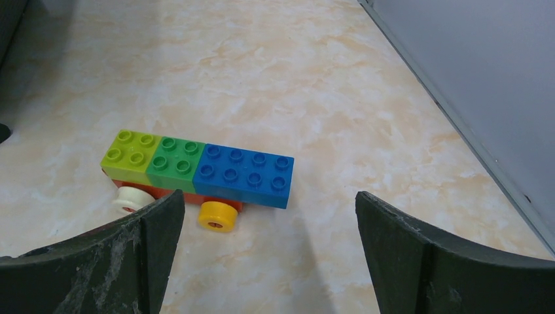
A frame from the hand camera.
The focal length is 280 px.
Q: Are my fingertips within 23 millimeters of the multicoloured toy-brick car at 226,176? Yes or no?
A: No.
